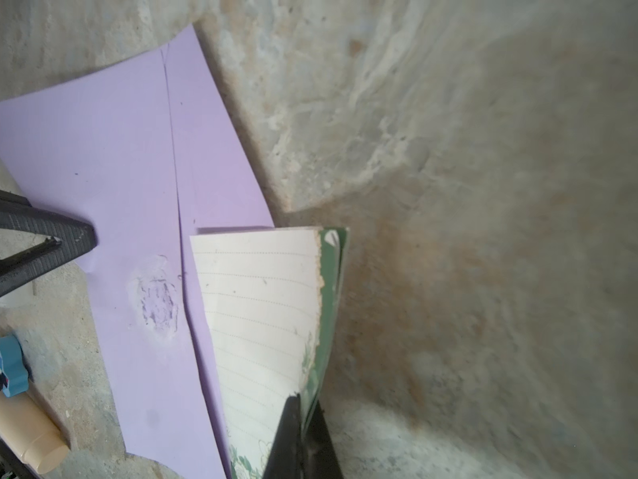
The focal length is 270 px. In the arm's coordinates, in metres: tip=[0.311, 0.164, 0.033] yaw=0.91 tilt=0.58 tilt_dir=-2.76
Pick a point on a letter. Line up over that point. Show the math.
Letter: at (257, 298)
Where the gripper would land: (315, 380)
Offset right in the picture ≈ -0.022 m
Offset up in the picture ≈ 0.033 m
Picture right, in the arm's axes = (cos(yaw), sin(yaw)) = (cos(0.91), sin(0.91)) = (0.614, 0.790)
Picture up, in the arm's axes = (-sin(yaw), cos(yaw)) = (-0.790, 0.614)
Move = offset right × picture right + offset up × picture up = -0.022 × (0.614, 0.790) + 0.033 × (-0.790, 0.614) = (-0.040, 0.003) m
Target = tip + move = (0.311, 0.164) + (-0.040, 0.003) = (0.271, 0.167) m
Distance to move = √((-0.040)² + 0.003²) = 0.040 m
Lined up to begin with (within 0.02 m)? 0.040 ≥ 0.02, so no
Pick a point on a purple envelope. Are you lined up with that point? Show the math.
Purple envelope: at (113, 166)
Where the gripper would land: (315, 380)
Offset right in the picture ≈ -0.116 m
Offset up in the picture ≈ 0.086 m
Picture right, in the arm's axes = (cos(yaw), sin(yaw)) = (cos(0.91), sin(0.91)) = (0.614, 0.790)
Picture up, in the arm's axes = (-sin(yaw), cos(yaw)) = (-0.790, 0.614)
Move = offset right × picture right + offset up × picture up = -0.116 × (0.614, 0.790) + 0.086 × (-0.790, 0.614) = (-0.139, -0.039) m
Target = tip + move = (0.311, 0.164) + (-0.139, -0.039) = (0.172, 0.125) m
Distance to move = √((-0.139)² + (-0.039)²) = 0.144 m
Lined up (within 0.02 m)? 0.144 ≥ 0.02, so no
